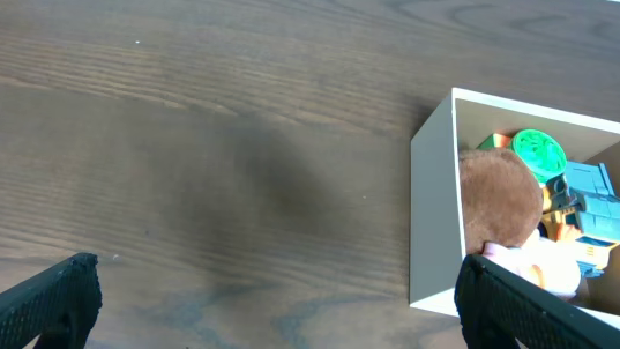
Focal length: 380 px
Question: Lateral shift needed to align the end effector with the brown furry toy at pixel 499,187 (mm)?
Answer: right 191 millimeters

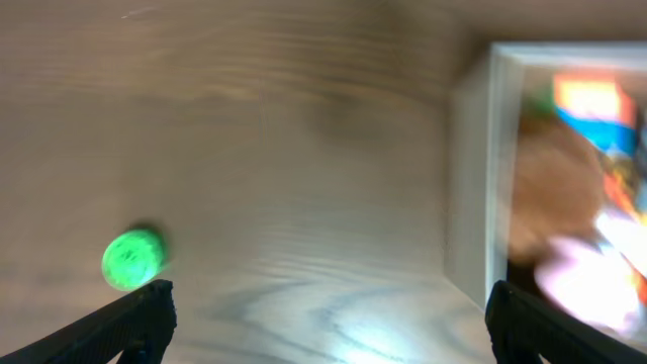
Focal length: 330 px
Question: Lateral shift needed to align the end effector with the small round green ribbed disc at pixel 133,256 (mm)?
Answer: left 184 millimeters

